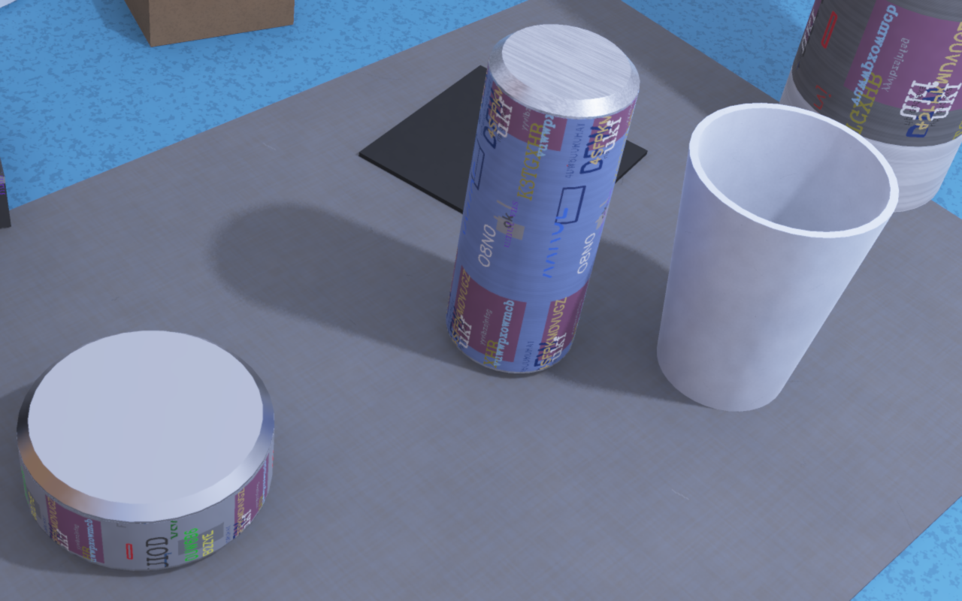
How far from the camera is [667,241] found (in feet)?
2.025

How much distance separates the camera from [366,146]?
633 millimetres

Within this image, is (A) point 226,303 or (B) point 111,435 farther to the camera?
(A) point 226,303

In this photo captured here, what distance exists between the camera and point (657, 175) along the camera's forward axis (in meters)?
0.652

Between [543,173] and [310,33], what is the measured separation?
0.272m

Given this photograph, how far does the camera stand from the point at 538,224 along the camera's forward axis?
0.486 meters

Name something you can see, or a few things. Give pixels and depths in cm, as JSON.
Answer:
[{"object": "cup", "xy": [755, 265], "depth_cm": 48.3}]

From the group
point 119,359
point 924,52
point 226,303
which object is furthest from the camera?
point 924,52

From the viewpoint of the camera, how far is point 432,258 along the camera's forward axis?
588 millimetres

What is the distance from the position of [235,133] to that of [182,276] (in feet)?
0.325

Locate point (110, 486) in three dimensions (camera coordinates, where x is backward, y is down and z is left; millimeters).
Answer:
(-437, 60, 118)

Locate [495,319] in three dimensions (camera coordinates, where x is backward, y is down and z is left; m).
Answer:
(-0.522, 0.007, -0.006)

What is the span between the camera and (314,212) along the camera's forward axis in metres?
0.599

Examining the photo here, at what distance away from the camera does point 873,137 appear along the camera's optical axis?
62.6cm

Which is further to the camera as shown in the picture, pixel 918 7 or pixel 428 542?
pixel 918 7

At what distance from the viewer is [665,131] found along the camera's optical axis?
67.9cm

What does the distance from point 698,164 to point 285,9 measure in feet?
0.952

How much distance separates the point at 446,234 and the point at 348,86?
4.51 inches
